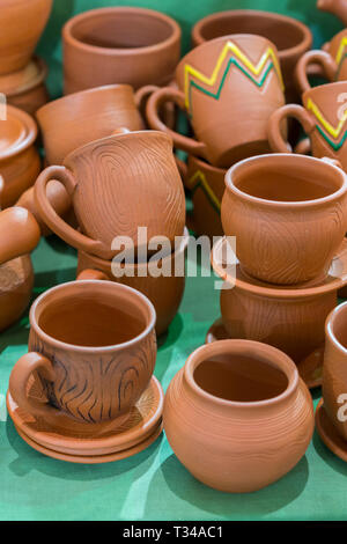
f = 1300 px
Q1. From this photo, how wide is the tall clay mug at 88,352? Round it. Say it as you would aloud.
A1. five inches

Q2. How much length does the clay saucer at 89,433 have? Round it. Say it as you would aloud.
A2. five inches

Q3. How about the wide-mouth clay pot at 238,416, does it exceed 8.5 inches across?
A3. no

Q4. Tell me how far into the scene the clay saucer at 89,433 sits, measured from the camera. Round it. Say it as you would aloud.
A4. forty-four inches

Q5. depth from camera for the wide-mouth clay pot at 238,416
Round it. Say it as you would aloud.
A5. forty-one inches

